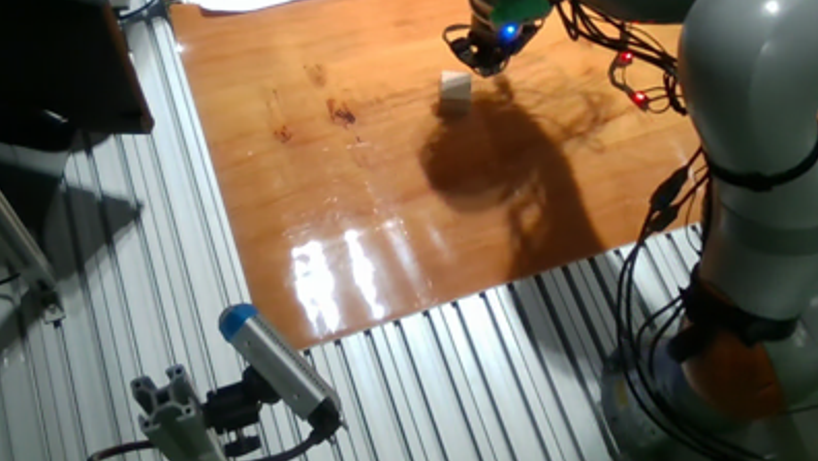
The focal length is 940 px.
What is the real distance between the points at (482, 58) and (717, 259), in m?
0.538
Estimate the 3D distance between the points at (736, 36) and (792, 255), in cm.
24.8
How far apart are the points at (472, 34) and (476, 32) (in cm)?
2.1
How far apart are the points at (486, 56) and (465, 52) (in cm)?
3.7
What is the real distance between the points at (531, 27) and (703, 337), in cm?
55.3
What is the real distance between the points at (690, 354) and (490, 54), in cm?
54.2
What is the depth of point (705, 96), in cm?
78.7
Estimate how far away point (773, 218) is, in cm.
86.4
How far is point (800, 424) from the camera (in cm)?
98.2
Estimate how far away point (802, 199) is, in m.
0.843
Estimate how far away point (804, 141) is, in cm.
80.4
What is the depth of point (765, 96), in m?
0.761
